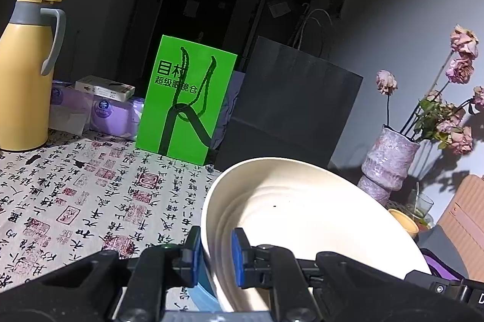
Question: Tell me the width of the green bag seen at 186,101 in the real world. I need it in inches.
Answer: 7.1 inches

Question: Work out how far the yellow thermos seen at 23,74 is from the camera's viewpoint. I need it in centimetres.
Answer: 43.1 centimetres

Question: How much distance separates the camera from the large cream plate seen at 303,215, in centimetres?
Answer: 23.4 centimetres

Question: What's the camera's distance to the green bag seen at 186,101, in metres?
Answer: 0.650 metres

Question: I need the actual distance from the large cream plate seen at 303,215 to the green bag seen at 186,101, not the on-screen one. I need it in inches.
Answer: 18.9 inches

